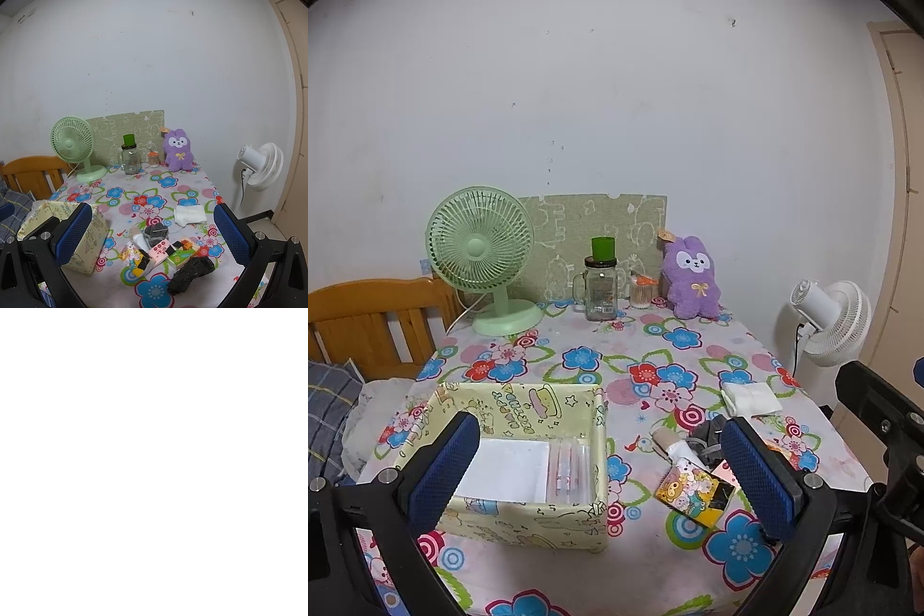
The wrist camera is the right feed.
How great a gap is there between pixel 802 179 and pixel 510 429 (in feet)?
3.33

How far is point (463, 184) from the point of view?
24.83 inches

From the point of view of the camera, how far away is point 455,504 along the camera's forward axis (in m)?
0.17

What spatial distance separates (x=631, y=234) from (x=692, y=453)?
1.888 ft

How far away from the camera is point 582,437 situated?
32.7cm

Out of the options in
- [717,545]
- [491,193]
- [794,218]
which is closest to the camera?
[717,545]

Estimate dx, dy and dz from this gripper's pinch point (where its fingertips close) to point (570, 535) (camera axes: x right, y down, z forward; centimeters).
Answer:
(-2.9, 14.8, 6.4)

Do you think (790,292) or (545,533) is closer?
(545,533)

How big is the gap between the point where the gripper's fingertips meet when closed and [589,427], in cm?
21.9

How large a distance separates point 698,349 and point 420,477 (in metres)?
0.56

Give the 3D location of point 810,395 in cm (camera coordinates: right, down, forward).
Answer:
(95.5, 39.8, 113.9)

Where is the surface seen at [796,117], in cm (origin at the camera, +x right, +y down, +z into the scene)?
(57.6, -61.3, 64.3)

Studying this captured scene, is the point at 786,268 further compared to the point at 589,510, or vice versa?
the point at 786,268

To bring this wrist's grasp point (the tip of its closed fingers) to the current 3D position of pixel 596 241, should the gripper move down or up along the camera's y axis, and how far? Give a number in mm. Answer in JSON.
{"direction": "up", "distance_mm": 189}

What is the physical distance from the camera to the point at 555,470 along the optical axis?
0.933ft

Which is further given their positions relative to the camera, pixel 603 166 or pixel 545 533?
pixel 603 166

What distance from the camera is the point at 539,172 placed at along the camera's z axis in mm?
656

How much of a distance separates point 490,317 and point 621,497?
51.8 centimetres

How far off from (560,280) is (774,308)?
2.324 ft

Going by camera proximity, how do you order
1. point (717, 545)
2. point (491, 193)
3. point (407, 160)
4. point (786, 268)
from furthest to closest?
point (786, 268) → point (407, 160) → point (491, 193) → point (717, 545)

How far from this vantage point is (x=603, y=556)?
0.21 metres

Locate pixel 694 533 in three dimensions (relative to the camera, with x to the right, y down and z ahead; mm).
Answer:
(87, 229, 227)

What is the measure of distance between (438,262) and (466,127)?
38.5cm

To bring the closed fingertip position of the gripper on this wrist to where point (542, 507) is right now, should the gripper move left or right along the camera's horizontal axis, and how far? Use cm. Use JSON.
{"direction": "left", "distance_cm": 4.4}

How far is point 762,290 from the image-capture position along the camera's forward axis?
0.87 metres

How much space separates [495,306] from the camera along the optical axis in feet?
2.14

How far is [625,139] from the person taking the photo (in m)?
0.65
